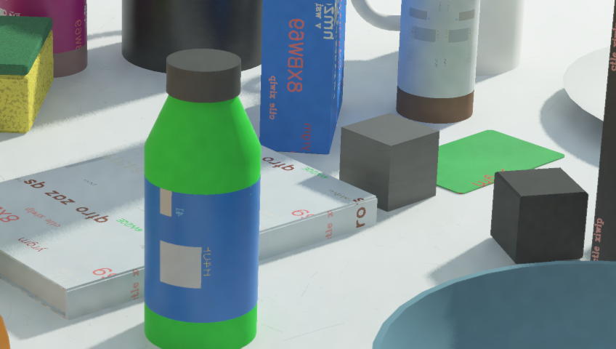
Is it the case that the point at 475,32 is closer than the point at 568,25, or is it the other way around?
the point at 475,32

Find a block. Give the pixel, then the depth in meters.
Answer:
[390, 159], 0.913 meters

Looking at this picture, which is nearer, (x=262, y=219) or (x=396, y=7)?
(x=262, y=219)

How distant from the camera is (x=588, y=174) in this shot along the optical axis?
3.217 feet

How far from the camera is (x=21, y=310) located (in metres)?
0.806

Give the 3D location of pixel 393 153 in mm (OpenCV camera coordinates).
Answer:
(42, -10, 913)

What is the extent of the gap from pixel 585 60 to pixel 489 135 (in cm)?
11.8

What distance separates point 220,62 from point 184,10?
0.357 meters

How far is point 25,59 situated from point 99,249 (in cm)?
20.4

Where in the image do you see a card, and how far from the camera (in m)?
[485, 158], 0.995 m

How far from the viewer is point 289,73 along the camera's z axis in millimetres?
980

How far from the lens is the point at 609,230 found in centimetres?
79.1

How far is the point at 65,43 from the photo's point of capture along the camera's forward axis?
1.097 meters

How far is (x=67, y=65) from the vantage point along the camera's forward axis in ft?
3.618

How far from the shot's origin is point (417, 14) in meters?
1.029

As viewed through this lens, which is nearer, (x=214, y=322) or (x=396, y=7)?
(x=214, y=322)

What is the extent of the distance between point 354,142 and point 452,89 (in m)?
0.130

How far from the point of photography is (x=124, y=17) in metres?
1.130

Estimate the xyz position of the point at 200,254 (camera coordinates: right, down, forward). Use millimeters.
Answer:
(-43, 32, 755)
